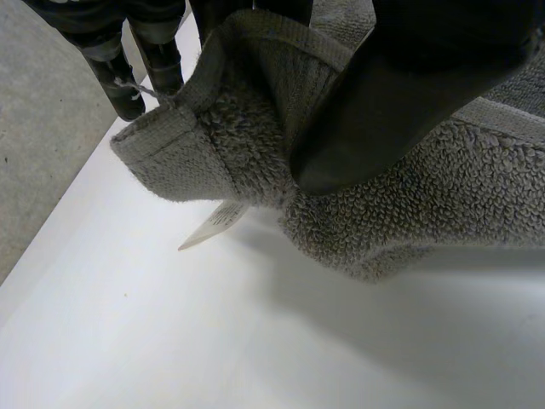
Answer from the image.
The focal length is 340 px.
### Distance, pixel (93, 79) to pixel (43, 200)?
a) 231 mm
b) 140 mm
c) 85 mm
a

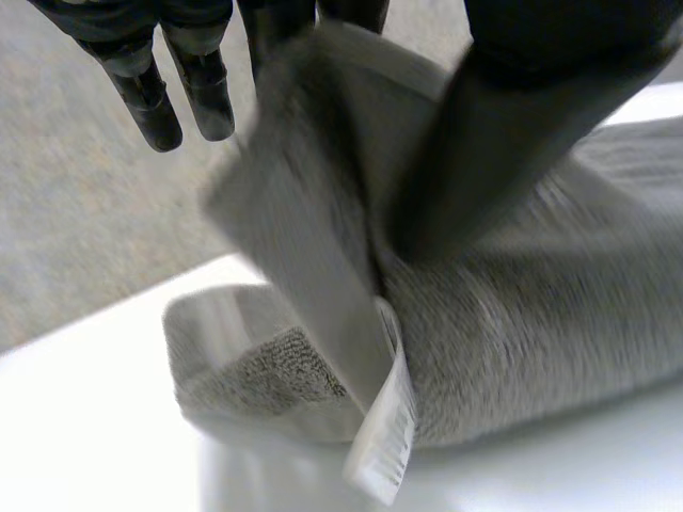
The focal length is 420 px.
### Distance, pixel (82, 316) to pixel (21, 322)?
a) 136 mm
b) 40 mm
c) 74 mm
c

